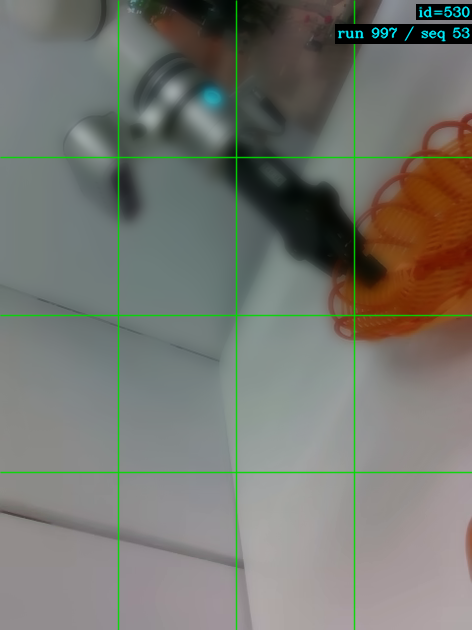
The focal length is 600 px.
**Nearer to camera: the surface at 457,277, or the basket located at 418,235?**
surface at 457,277

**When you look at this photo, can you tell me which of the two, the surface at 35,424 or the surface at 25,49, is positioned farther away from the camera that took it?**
surface at 25,49

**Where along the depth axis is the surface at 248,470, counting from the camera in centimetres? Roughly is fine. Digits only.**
62

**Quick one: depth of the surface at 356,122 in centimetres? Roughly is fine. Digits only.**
67

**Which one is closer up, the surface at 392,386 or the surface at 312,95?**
surface at 392,386

